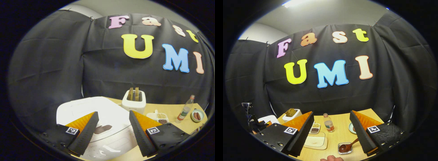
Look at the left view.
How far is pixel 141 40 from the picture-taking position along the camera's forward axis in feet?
1.858

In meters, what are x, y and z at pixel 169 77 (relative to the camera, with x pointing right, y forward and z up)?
(0.622, 0.515, 0.036)

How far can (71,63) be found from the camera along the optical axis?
73.2cm

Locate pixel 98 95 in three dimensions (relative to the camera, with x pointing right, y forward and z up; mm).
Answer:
(-123, 904, -219)

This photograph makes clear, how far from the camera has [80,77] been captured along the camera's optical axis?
0.872 m

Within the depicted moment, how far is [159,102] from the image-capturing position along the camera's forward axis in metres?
0.593

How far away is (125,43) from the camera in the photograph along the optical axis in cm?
63.8

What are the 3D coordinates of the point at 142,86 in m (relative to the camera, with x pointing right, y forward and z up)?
(0.355, 0.652, -0.062)

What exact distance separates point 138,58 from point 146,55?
87 mm

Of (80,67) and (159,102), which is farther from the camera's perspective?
(80,67)

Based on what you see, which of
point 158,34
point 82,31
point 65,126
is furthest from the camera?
point 82,31

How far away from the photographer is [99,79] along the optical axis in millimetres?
846

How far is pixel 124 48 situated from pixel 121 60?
0.150 metres

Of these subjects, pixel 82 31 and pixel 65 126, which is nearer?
pixel 65 126

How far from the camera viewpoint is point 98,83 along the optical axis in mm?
867

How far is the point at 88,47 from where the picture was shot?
2.724ft

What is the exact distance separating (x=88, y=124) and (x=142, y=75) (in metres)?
0.673

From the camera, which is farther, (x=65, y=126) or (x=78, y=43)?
(x=78, y=43)

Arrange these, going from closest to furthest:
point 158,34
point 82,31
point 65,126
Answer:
point 65,126 < point 158,34 < point 82,31

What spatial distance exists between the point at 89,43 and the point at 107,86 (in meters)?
0.688

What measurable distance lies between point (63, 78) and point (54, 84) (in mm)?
125

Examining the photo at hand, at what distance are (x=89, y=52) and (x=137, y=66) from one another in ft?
2.036

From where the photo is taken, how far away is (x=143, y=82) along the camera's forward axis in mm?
642
